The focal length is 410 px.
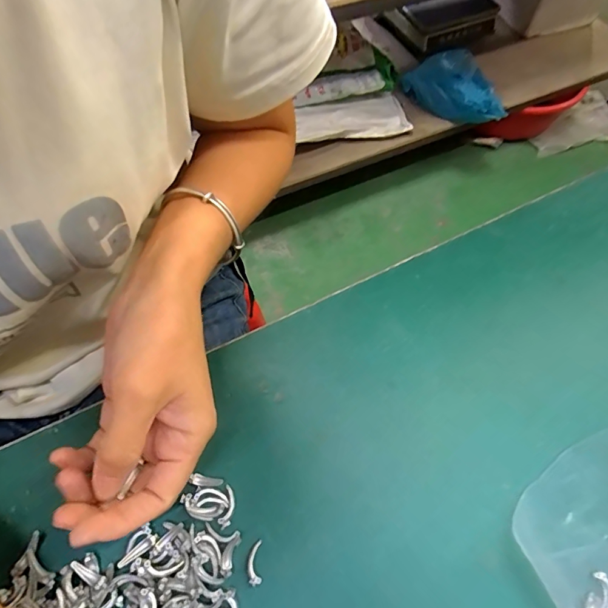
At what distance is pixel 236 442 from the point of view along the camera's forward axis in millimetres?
247

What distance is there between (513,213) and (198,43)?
0.850 ft

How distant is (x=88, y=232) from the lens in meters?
0.210

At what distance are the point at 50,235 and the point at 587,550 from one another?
327mm

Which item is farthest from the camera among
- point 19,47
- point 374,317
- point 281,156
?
point 281,156

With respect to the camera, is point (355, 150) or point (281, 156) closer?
point (281, 156)

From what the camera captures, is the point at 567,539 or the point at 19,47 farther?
the point at 567,539

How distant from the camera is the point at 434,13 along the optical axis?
1241 millimetres

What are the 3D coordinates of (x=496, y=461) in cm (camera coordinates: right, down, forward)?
(11.7, 9.5, 24.9)

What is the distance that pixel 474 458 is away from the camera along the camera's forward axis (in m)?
0.251

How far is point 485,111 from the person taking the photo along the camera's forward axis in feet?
3.526

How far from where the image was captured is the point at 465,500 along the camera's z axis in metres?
0.238

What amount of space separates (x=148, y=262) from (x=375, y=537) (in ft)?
0.647

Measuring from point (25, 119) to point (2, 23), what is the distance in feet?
0.109

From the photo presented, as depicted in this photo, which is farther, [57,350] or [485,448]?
[57,350]

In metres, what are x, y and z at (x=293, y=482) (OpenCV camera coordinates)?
(-0.006, 0.104, 0.239)

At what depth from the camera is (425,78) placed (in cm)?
112.6

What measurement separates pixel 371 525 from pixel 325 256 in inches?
38.60

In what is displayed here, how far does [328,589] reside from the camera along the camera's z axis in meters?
0.216

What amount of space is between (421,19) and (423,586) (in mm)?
1462

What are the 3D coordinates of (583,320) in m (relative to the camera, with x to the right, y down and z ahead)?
(0.207, 0.012, 0.305)

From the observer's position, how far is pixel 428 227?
1.204m

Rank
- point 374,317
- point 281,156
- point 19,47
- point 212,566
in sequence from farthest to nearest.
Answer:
point 281,156, point 374,317, point 212,566, point 19,47
